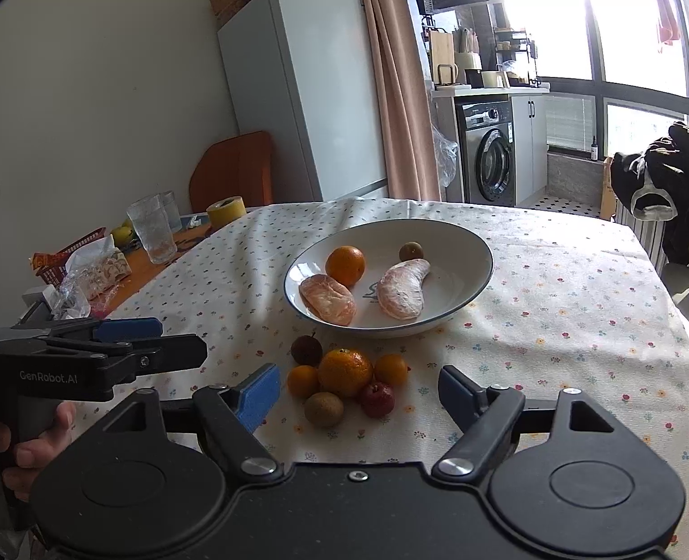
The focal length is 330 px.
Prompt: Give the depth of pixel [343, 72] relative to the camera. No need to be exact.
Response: 1.04 m

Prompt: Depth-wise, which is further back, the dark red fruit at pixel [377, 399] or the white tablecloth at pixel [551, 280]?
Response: The white tablecloth

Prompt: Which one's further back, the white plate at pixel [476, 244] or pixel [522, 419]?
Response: The white plate at pixel [476, 244]

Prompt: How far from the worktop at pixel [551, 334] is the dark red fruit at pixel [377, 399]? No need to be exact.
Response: 0.16 m

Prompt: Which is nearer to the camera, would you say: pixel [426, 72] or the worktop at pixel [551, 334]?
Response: The worktop at pixel [551, 334]

